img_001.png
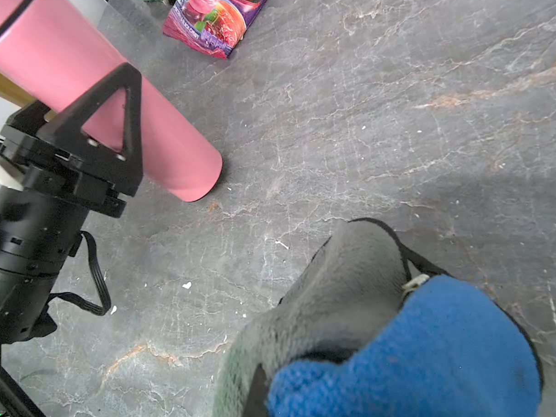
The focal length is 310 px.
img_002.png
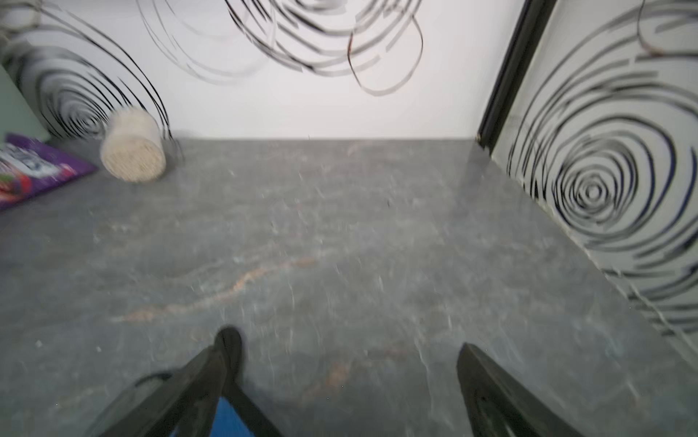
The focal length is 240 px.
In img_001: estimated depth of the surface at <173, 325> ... 13 inches.
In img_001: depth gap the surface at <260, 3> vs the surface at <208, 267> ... 3 inches.
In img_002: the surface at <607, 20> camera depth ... 11 inches.
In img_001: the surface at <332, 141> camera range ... 11 inches.
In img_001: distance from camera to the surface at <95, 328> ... 15 inches.
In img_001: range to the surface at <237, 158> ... 13 inches.
